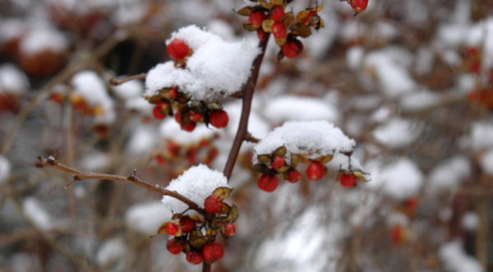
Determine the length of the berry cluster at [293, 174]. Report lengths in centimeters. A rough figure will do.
Around 4 centimeters.

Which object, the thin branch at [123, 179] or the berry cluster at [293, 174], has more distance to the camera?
The berry cluster.

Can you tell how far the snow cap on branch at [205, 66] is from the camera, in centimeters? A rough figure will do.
Around 17 centimeters.

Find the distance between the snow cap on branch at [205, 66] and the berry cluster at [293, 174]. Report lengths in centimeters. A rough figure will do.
Around 6 centimeters.

